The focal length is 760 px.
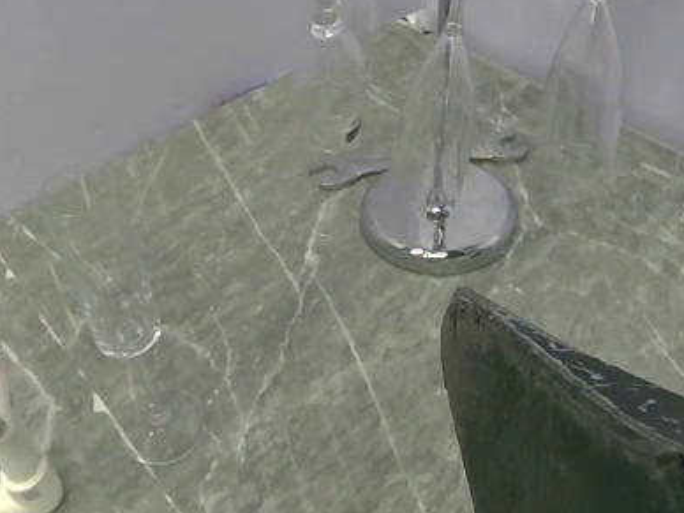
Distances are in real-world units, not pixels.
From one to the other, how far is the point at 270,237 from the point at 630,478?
2.187ft

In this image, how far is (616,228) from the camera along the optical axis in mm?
732

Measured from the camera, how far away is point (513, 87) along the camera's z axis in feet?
2.966

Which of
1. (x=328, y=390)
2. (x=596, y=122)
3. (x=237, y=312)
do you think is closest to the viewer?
(x=328, y=390)

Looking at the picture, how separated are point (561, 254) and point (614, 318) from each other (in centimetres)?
7.9

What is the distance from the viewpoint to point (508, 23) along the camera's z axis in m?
0.948

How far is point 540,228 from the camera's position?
73.5 centimetres

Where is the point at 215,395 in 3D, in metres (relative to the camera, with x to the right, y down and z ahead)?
(-0.103, 0.112, 0.613)

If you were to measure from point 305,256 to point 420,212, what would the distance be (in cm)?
11.5

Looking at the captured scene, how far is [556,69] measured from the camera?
0.900m

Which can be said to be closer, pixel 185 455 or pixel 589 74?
pixel 185 455

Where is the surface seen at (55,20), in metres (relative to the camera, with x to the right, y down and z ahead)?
(-0.283, -0.234, 0.712)

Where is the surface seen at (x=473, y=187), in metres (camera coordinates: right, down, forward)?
(0.123, -0.067, 0.750)

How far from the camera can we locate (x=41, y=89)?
0.741 m

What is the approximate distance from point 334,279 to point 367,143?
0.205 meters

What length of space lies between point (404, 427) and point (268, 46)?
524mm

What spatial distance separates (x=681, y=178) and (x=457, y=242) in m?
0.247

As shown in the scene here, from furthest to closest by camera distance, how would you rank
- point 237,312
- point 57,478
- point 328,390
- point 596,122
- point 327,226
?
1. point 596,122
2. point 327,226
3. point 237,312
4. point 328,390
5. point 57,478

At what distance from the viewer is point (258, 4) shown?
0.873 m

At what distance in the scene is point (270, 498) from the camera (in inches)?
21.73

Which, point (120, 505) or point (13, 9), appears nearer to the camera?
point (120, 505)

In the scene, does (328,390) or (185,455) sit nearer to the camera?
(185,455)

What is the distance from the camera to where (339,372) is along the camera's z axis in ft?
2.054
